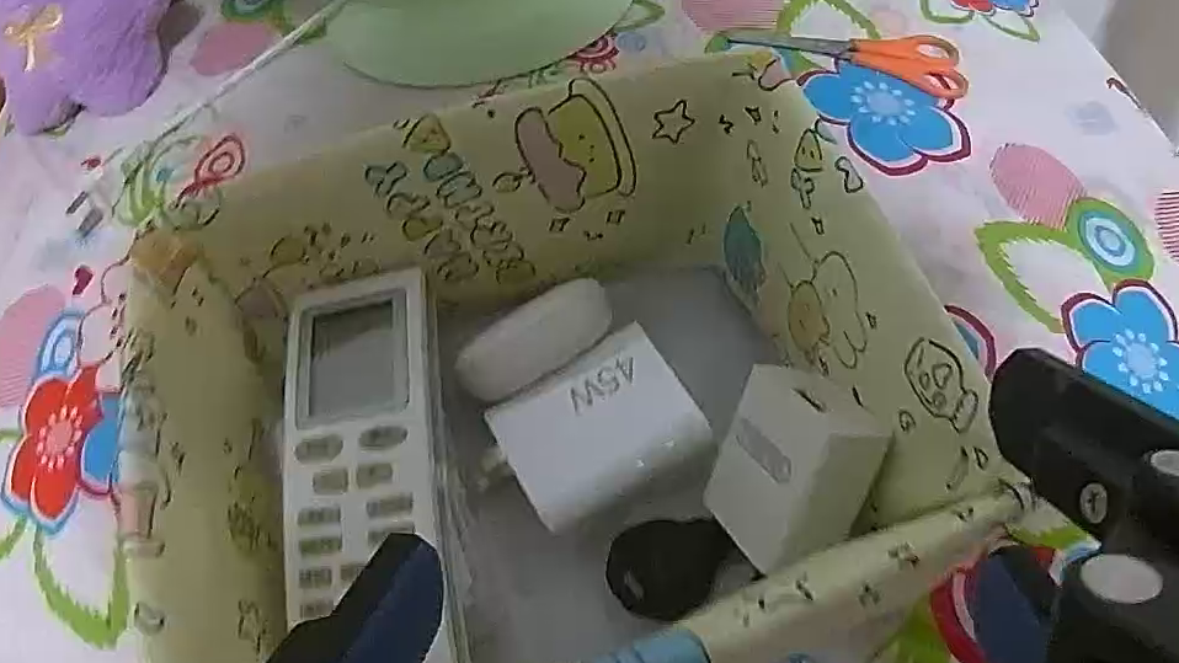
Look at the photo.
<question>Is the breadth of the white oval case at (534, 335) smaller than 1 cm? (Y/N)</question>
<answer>N</answer>
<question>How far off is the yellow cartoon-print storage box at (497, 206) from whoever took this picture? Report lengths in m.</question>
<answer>The camera is 0.221 m from the yellow cartoon-print storage box at (497, 206).</answer>
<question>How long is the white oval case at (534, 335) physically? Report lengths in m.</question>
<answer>Probably 0.052 m.</answer>
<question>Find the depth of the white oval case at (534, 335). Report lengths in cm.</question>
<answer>Depth: 22.0 cm.</answer>
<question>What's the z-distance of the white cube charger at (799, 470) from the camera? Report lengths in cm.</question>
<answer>The camera is 19.1 cm from the white cube charger at (799, 470).</answer>
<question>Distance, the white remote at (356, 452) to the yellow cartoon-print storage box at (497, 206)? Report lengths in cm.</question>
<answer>It's about 8.5 cm.</answer>
